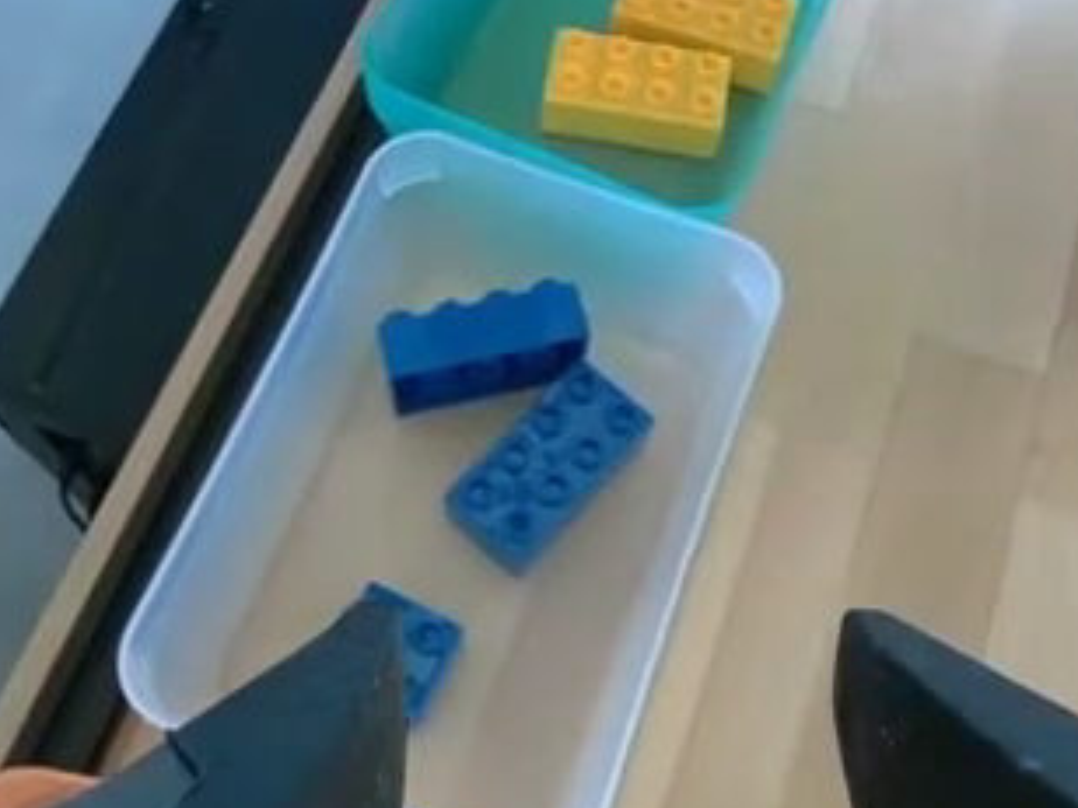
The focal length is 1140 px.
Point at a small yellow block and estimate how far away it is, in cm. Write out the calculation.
Pixel: (635, 96)
Edges: (547, 78), (726, 108)
Apparent size = √((726 − 547)² + (108 − 78)²) = 181 px
Actual size ≈ 6.5 cm
Distance = focal length × actual size / apparent size = 1140 × 6.5 / 181 = 40.9 cm
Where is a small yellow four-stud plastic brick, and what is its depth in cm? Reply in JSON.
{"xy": [691, 8], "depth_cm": 41.0}
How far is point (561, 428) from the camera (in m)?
0.36
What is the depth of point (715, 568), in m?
0.36
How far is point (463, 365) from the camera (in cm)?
36.0
